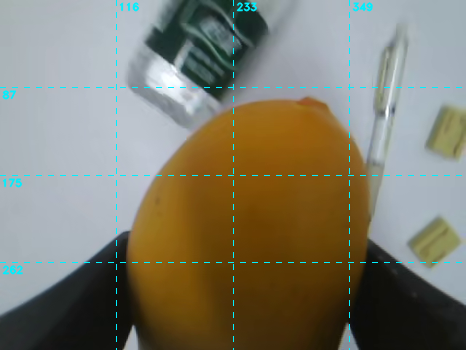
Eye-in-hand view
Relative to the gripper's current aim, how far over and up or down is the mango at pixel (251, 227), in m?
To aim the arm at the mango at pixel (251, 227), jog it 0.002 meters to the right and 0.034 meters up.

